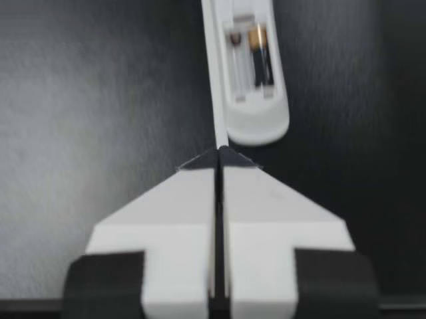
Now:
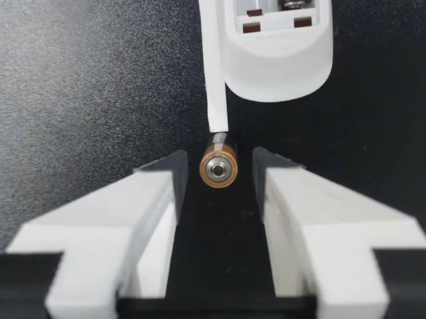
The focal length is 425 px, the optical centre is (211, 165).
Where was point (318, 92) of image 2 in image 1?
[282, 142]
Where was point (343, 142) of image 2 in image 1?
[302, 171]
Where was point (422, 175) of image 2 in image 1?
[356, 192]
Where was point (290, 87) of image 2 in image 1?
[265, 133]
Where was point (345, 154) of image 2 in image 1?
[304, 179]
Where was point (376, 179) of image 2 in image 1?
[326, 195]
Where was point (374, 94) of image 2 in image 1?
[318, 141]
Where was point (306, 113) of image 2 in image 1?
[277, 153]
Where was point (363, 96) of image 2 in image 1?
[312, 143]
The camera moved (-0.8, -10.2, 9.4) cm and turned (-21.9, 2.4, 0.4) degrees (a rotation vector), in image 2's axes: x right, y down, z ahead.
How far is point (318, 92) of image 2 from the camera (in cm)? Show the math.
Same point in image 1: (282, 142)
Lens distortion: small
Corrected for the turn = (282, 142) rotated by (21.9, -2.4, -0.4) degrees = (269, -33)
Shift in y = -33 - 92 = -125 px
Pixels from centre = -33 - 165 = -198 px
Depth = (focal length * move down - pixels from centre * move ahead) / shift = (425 * (-10.2) - (-198) * 9.4) / (-125) = (-4335 - (-1861.2)) / (-125) = -2473.8 / (-125) = 19.8 cm
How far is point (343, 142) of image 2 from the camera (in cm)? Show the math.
Same point in image 1: (302, 171)
Lens distortion: small
Corrected for the turn = (302, 171) rotated by (21.9, -2.4, -0.4) degrees = (289, 1)
Shift in y = 1 - 142 = -141 px
Pixels from centre = 1 - 165 = -164 px
Depth = (focal length * move down - pixels from centre * move ahead) / shift = (425 * (-10.2) - (-164) * 9.4) / (-141) = (-4335 - (-1541.6)) / (-141) = -2793.4 / (-141) = 19.8 cm
